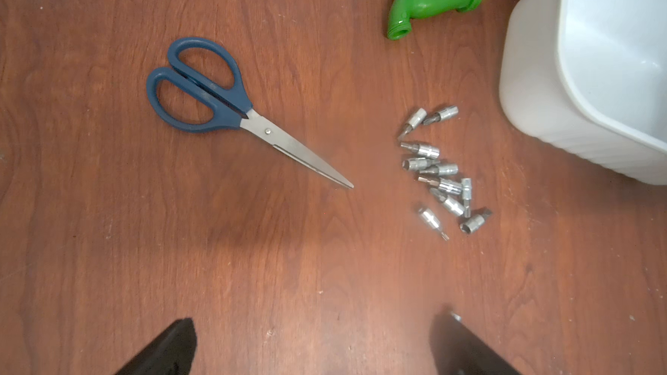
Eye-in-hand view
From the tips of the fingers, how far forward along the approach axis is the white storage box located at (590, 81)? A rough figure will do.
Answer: ~22 centimeters
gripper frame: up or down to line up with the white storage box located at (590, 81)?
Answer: up
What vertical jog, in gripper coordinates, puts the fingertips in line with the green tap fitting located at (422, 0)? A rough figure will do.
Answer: up by 12 centimeters
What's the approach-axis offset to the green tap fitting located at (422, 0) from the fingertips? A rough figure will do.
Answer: ~20 centimeters
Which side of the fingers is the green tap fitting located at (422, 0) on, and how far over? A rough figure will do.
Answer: right by 9 centimeters
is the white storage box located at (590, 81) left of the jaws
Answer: no
